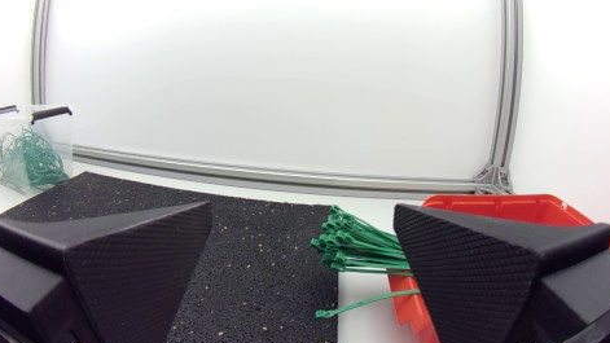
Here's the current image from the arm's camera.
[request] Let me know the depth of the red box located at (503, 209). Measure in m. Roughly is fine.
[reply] Roughly 0.29 metres from the viewpoint.
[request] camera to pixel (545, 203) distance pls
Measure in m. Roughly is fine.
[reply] Pixel (545, 203) sits about 0.28 metres away.
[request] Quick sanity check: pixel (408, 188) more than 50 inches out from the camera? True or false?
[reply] false
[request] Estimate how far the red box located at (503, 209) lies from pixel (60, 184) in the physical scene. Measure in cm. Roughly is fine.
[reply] I'd say 80 centimetres.
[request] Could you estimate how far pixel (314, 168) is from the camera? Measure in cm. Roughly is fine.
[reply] It's about 65 centimetres away.
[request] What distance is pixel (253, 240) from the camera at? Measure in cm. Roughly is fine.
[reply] Around 41 centimetres.
